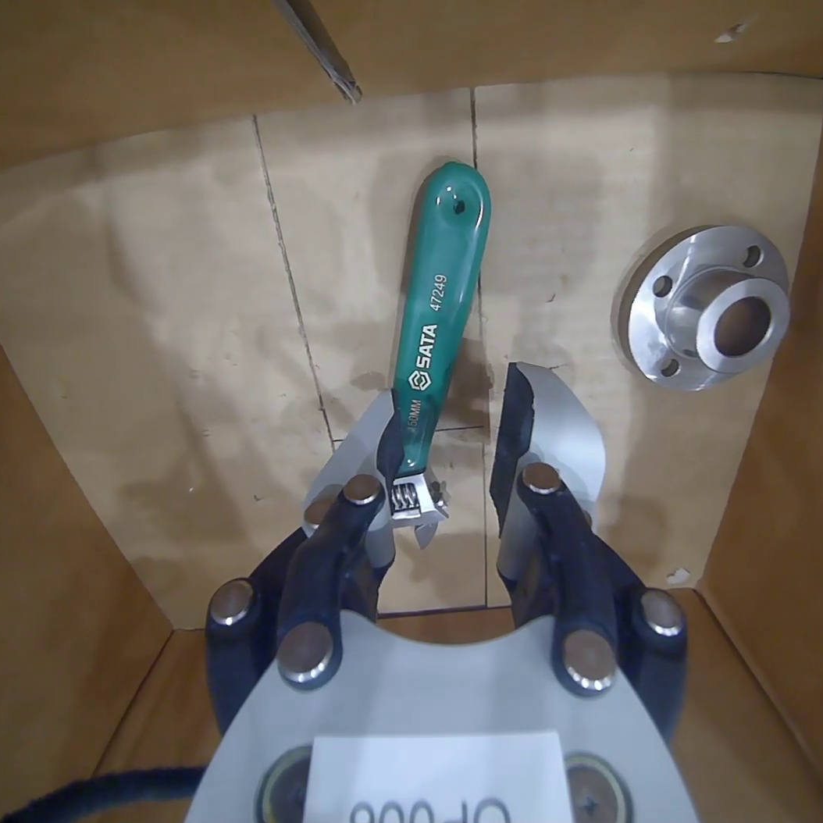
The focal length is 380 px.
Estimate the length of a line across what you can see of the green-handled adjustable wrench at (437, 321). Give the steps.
Actual size ~ 13.0 cm
Edges: (408, 525), (461, 163)
Size in the image = sqrt((461 - 408)**2 + (525 - 163)**2) = 366 px
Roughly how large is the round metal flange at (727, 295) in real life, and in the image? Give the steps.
Actual size ~ 5.9 cm
Edges: (622, 342), (786, 270)
Size in the image = sqrt((786 - 622)**2 + (342 - 270)**2) = 179 px
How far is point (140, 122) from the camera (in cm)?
9.2
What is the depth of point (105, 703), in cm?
14.6
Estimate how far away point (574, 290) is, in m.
0.126
